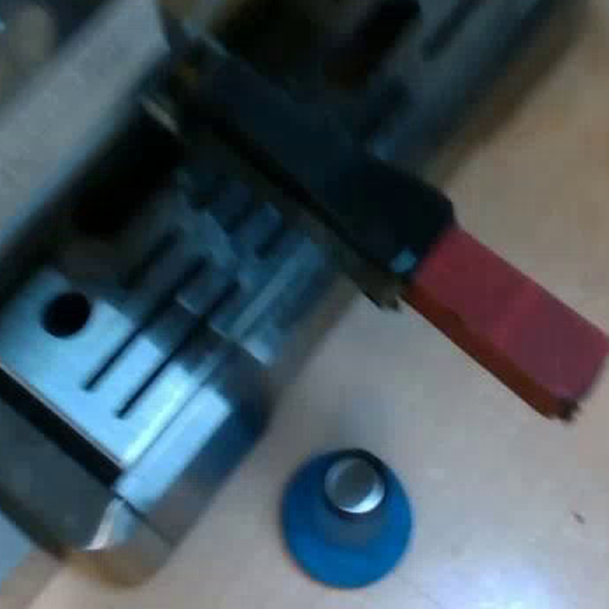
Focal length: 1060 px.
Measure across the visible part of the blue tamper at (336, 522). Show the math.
Actual size ≈ 4.9 cm
Endpoints: (284, 538), (408, 501)
Size in the image = √((408 - 284)² + (538 - 501)²) = 129 px
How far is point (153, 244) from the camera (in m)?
0.403
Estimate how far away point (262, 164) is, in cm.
27.1
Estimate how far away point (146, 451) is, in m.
0.372
